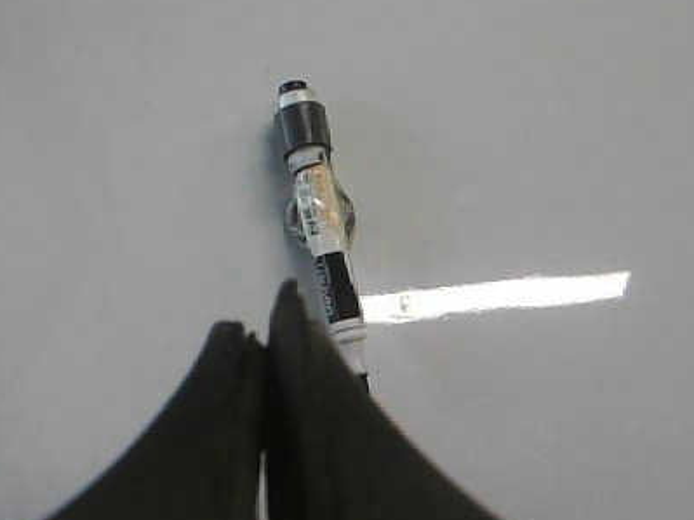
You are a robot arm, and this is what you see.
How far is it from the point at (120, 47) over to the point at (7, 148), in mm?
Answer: 71 mm
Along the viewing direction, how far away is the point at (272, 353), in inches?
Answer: 4.6 in
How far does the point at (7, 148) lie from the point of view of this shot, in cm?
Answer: 38.4 cm
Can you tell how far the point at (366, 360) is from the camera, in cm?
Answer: 37.6 cm
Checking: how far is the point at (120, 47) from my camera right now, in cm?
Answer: 39.4 cm
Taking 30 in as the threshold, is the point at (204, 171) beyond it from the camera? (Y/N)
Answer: N
